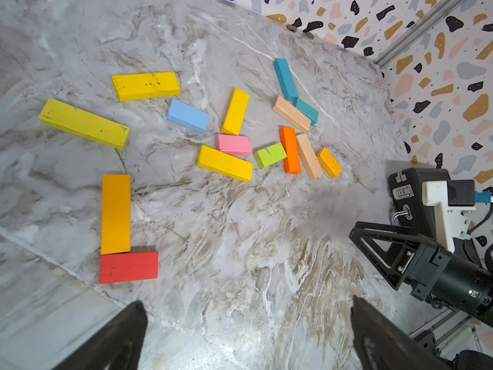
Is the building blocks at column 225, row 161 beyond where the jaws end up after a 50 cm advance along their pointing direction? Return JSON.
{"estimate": false}
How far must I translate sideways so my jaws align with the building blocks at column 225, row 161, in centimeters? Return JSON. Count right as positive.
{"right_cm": -4}
